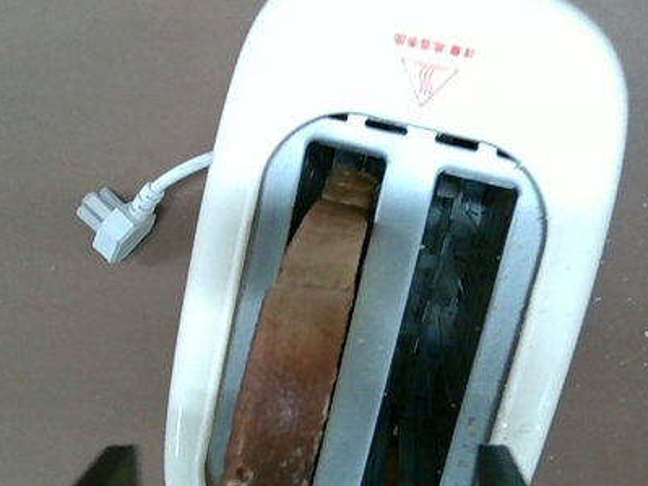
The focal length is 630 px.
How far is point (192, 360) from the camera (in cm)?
20.8
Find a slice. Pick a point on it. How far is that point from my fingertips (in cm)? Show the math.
Where the fingertips would meet: at (308, 463), depth ≈ 16.4 cm
Slice: at (309, 316), depth ≈ 14.0 cm
Ahead = object depth - fingertip depth = 14.0 - 16.4 = -2.4 cm
Right of the fingertips ≈ 0.2 cm
Down from the fingertips ≈ -4.2 cm
Total distance = sqrt(ahead^2 + right^2 + down^2) = sqrt((-2.4)^2 + 0.2^2 + (-4.2)^2) = 4.8 cm
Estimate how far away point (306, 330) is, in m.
0.137
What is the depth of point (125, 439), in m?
0.396
